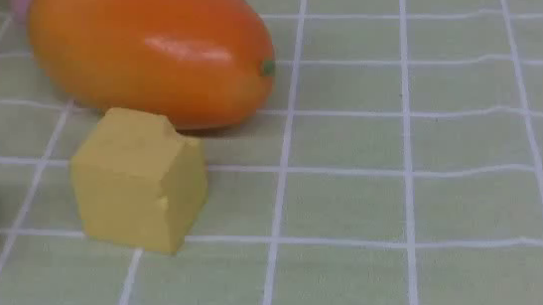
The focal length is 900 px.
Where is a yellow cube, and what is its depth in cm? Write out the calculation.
Pixel: (138, 164)
Opposite edges: (125, 244), (151, 115)
Size in pixels = √((151 − 125)² + (244 − 115)²) = 132 px
Physical size ≈ 4.7 cm
Distance = focal length × physical size ÷ size in pixels = 900 × 4.7 ÷ 132 = 32.0 cm
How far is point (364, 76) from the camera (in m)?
0.395
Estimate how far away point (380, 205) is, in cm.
33.2
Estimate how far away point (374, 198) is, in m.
0.335
